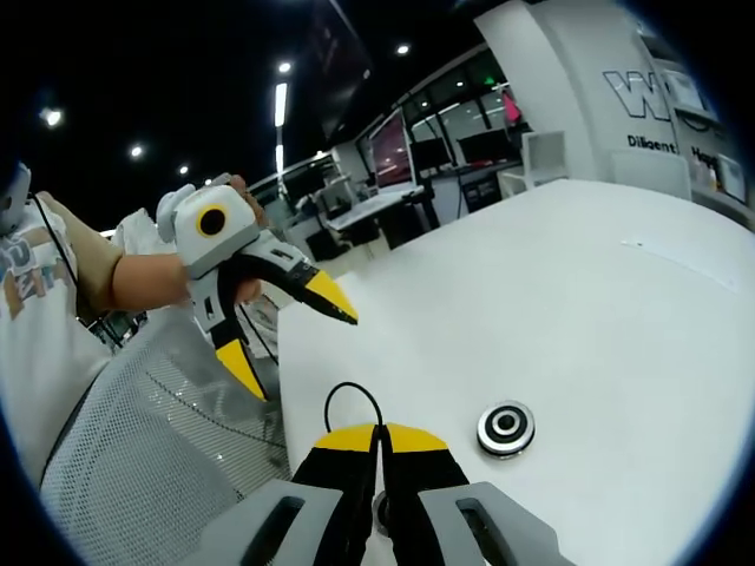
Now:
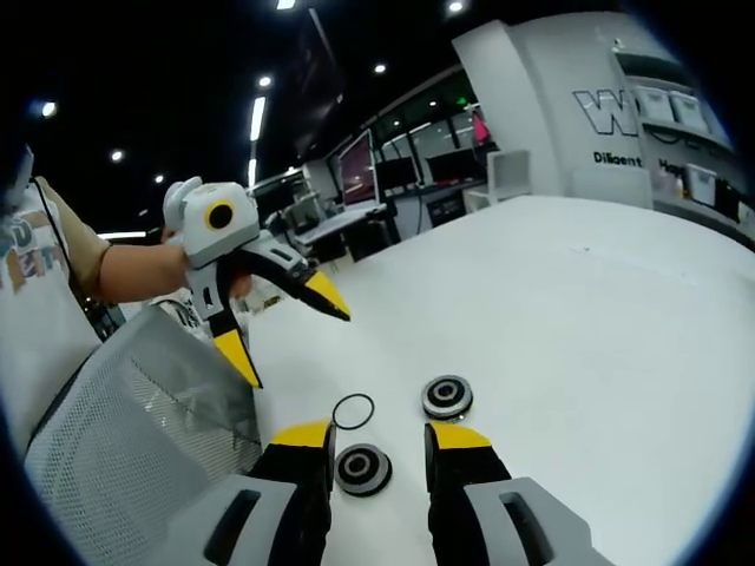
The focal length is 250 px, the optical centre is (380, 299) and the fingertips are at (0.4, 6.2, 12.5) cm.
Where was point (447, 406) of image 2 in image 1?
[508, 441]
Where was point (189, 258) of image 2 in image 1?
[186, 269]
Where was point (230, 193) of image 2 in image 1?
[222, 197]
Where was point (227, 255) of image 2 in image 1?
[226, 261]
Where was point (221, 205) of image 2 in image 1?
[211, 210]
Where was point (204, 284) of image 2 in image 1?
[205, 294]
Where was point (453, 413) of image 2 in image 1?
[514, 450]
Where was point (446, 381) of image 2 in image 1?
[506, 409]
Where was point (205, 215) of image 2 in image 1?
[196, 222]
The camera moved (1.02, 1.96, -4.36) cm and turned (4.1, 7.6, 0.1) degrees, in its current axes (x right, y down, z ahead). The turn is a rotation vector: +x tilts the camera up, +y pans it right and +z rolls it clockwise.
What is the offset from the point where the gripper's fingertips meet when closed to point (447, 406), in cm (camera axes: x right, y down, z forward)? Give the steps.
In image 1: (508, 441)
Lens distortion: too large to triangulate
Depth ≈ 17.5 cm
Right of the camera ≈ 5.2 cm
Down from the camera ≈ 8.2 cm
From the fingertips = (right, down, depth) − fingertips = (5.2, 8.2, 17.5) − (0.4, 6.2, 12.5) = (4.8, 2.0, 5.0) cm
Between the fingers? no
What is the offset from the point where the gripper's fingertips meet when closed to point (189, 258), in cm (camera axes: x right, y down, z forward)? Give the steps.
In image 1: (186, 269)
Lens distortion: too large to triangulate
Depth ≈ 17.3 cm
Right of the camera ≈ -17.0 cm
Down from the camera ≈ -3.6 cm
From the fingertips = (right, down, depth) − fingertips = (-17.0, -3.6, 17.3) − (0.4, 6.2, 12.5) = (-17.4, -9.8, 4.8) cm
Between the fingers? no
